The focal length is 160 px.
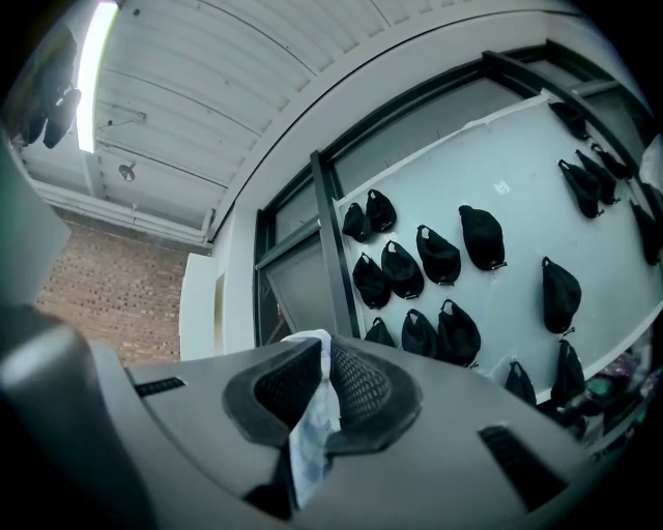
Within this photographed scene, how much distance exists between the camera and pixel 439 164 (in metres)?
0.610

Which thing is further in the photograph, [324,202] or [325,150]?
[325,150]

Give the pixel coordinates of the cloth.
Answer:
[308, 440]

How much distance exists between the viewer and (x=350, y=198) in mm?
954

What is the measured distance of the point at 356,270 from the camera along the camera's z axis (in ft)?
2.446

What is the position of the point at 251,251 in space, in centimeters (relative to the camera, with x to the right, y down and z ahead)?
(-77.0, -8.8, 149.1)

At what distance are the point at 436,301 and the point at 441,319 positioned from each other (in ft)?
0.322

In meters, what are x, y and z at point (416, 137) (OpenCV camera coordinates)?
(0.583, -0.800, 0.783)

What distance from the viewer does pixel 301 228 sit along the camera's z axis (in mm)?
1062

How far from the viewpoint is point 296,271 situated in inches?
50.10

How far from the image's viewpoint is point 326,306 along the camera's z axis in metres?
1.078

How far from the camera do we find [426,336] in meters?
0.478

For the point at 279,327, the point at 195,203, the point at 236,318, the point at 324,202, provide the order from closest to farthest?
1. the point at 324,202
2. the point at 236,318
3. the point at 279,327
4. the point at 195,203

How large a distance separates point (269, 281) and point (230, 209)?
113.6cm

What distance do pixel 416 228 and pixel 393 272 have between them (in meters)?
0.235

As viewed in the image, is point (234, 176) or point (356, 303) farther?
point (234, 176)

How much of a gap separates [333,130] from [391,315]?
135.5cm

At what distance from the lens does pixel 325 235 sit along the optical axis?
867mm
